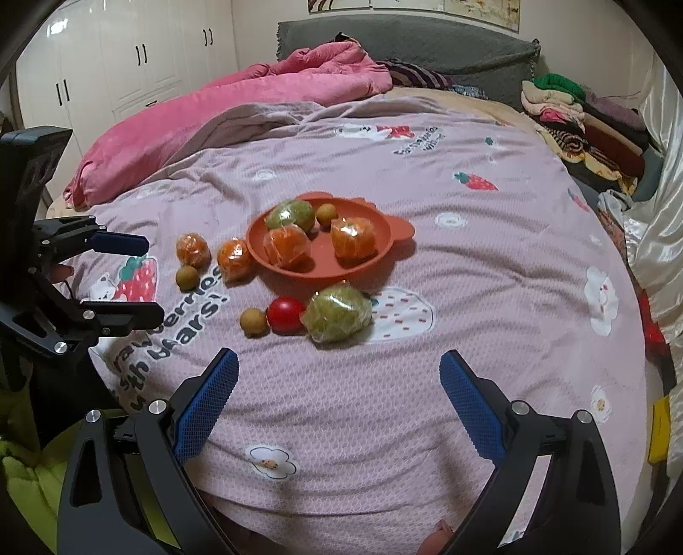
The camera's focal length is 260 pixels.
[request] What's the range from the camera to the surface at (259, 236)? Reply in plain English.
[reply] The camera sees the surface at (259, 236) at a depth of 10.6 in.
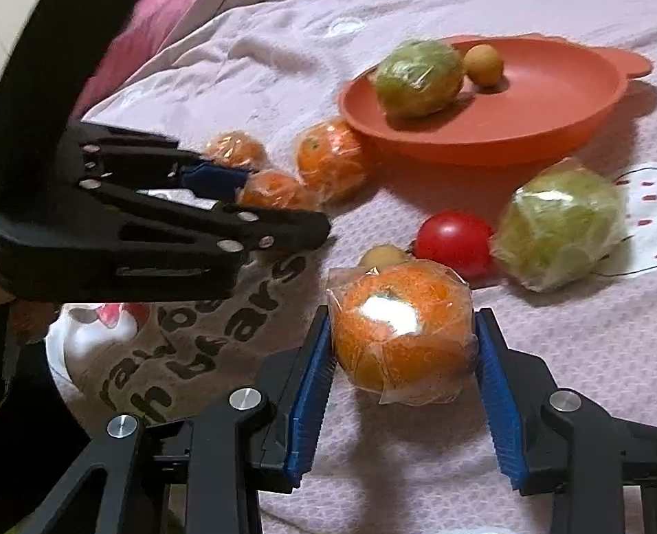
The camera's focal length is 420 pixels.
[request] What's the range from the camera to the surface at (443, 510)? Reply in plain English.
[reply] The camera sees the surface at (443, 510) at a depth of 4.4 in.
